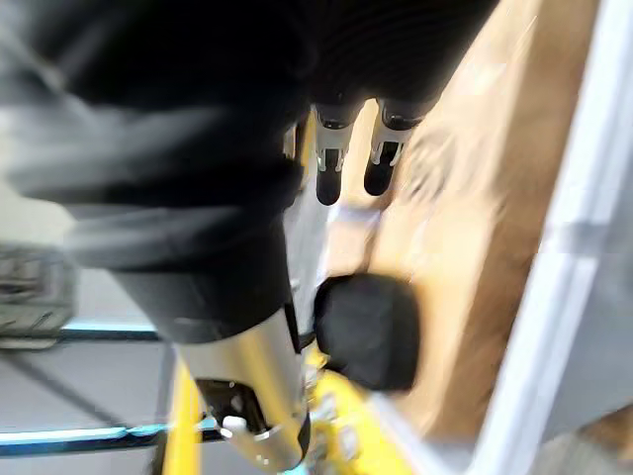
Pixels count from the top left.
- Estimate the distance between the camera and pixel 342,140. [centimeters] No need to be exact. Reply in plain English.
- The camera is separated from pixel 342,140 by 14 centimeters.
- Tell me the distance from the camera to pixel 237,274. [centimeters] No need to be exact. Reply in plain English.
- In this image, the depth of pixel 237,274 is roughly 6 centimeters.
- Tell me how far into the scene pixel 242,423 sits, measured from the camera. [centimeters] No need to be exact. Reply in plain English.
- The photo places pixel 242,423 at a depth of 9 centimeters.
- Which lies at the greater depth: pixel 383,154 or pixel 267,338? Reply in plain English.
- Between pixel 267,338 and pixel 383,154, the one that lies farther from the camera is pixel 383,154.
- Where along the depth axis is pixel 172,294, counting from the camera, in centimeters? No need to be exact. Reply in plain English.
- Pixel 172,294 lies at roughly 6 centimeters from the camera.
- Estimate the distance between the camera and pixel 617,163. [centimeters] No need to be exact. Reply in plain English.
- Along the camera's viewing axis, pixel 617,163 is 26 centimeters out.
